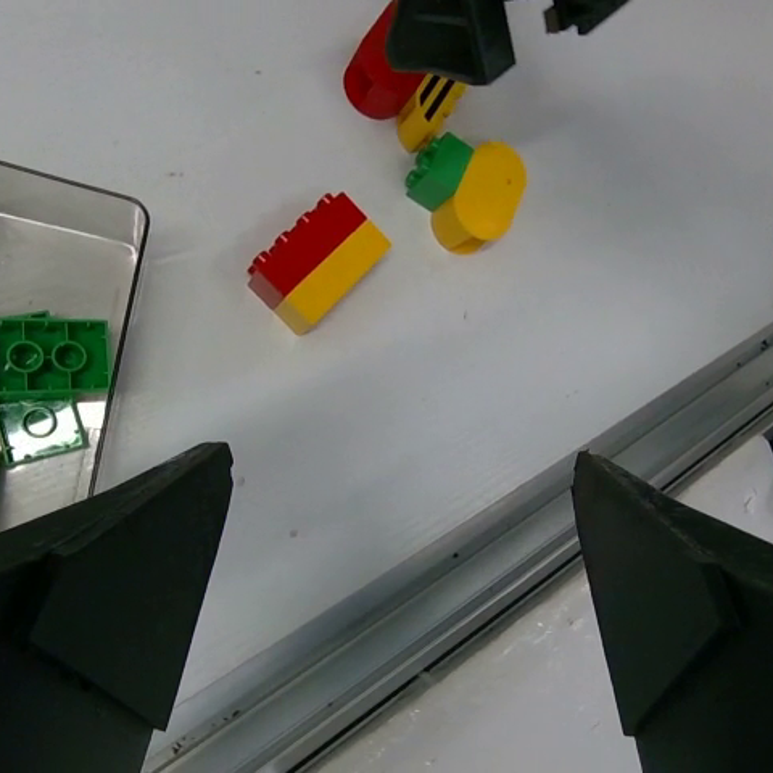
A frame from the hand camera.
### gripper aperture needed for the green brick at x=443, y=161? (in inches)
1.1 inches

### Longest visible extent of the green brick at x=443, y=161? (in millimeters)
43 millimeters

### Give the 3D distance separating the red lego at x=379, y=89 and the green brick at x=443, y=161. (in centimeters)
5.2 centimeters

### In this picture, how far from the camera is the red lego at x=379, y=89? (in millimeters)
345 millimeters

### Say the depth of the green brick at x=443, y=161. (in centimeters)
35.4 centimeters

